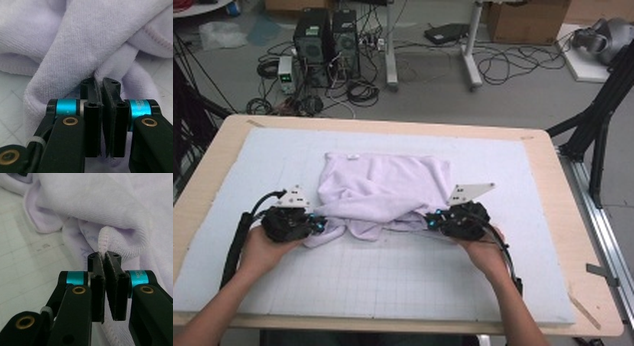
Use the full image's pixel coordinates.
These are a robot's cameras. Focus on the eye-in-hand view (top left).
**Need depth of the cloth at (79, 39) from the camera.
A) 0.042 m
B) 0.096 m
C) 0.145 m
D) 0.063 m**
B

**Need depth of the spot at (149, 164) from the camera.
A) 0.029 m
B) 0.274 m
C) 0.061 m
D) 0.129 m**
C

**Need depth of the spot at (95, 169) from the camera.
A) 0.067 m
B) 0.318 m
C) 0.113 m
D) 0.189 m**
C

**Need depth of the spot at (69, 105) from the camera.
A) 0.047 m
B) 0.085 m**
B

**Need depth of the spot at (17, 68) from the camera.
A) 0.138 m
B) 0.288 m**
A

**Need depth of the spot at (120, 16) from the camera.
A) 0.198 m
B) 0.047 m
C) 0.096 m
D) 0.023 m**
C

